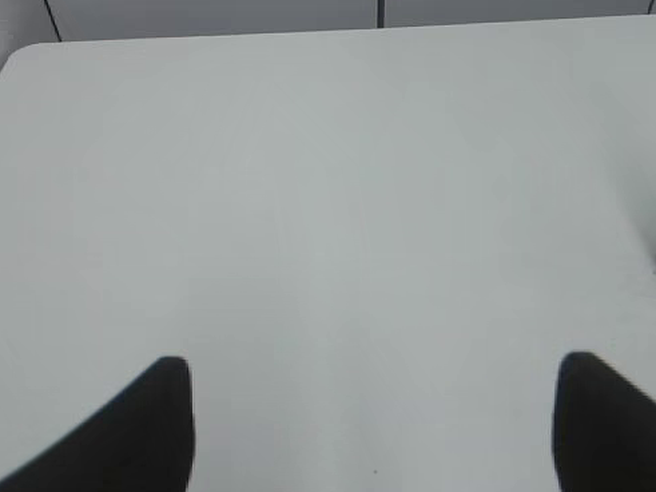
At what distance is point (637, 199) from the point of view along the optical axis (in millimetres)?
486

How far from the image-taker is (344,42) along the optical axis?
2.157 ft

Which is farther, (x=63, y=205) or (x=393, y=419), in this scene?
(x=63, y=205)

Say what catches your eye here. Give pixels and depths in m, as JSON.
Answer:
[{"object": "white table", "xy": [334, 206], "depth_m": 0.496}]

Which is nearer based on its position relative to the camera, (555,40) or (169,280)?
(169,280)

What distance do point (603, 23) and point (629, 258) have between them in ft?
1.081

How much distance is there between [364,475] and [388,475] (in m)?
0.013

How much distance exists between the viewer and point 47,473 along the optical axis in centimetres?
8.6

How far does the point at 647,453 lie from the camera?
0.085 m

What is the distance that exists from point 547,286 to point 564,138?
0.164 metres

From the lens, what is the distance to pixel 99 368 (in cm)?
41.2

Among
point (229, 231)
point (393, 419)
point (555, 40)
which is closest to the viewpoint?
point (393, 419)

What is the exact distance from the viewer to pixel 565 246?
0.458m

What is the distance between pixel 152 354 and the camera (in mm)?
416

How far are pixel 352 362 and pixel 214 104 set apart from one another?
0.977ft

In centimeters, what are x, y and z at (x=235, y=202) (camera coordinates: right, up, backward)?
(-7.0, 3.3, -50.5)

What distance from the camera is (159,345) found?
0.421 m

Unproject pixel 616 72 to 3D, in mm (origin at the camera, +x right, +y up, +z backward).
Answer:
(270, 162, -599)
